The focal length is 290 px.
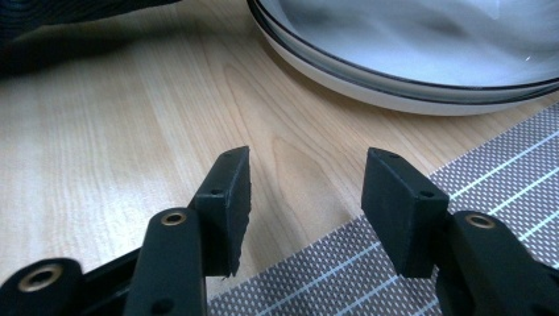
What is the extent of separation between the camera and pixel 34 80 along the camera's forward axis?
0.161m

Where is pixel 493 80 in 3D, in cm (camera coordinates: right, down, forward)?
(10.3, -3.7, 13.7)

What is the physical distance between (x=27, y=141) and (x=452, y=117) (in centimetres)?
21.0

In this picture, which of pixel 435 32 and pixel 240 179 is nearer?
pixel 240 179

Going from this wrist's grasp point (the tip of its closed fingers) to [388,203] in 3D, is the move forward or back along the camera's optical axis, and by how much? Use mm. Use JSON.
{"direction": "back", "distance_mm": 32}

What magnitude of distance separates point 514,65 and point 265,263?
15.2 cm

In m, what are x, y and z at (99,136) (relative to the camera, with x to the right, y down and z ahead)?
(-0.088, -0.010, 0.140)

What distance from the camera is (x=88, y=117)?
14.6 centimetres

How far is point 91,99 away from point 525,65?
0.220 metres

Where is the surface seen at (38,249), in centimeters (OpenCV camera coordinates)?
(-9.4, 3.6, 11.1)

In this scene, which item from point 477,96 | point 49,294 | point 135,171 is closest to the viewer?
point 49,294

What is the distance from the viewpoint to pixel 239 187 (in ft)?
0.264

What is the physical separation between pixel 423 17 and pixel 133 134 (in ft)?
0.580

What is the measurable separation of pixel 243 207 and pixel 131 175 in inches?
2.78

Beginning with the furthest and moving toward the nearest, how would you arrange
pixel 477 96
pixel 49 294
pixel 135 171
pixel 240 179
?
1. pixel 135 171
2. pixel 477 96
3. pixel 240 179
4. pixel 49 294

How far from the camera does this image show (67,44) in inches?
7.00

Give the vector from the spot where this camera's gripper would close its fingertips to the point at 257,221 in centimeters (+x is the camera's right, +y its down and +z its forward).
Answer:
(-1.7, 1.9, 0.3)

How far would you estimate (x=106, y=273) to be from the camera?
6.1 centimetres

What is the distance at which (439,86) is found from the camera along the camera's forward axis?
101 millimetres

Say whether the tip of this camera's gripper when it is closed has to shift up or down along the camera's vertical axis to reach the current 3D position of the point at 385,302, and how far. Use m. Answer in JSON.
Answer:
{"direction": "down", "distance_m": 0.044}

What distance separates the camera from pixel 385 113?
0.475ft

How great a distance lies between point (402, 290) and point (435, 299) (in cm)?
1.1

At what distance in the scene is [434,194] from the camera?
2.72 inches

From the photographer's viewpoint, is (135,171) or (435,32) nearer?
(135,171)

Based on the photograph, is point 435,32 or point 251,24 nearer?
point 435,32

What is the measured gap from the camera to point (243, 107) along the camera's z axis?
14.9 centimetres

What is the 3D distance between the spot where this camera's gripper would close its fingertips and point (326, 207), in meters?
0.019
